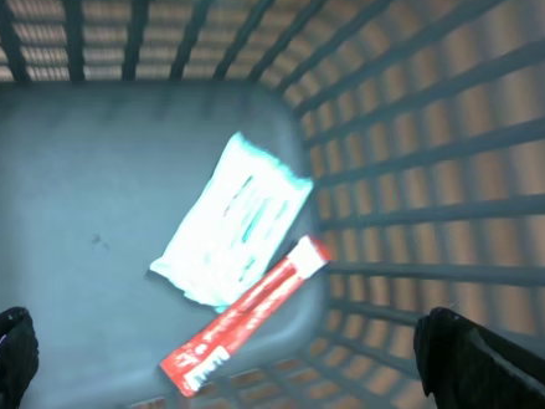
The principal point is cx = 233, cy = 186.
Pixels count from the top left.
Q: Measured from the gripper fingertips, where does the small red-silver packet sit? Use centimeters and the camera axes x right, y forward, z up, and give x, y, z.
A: -2.3, 19.3, -8.9
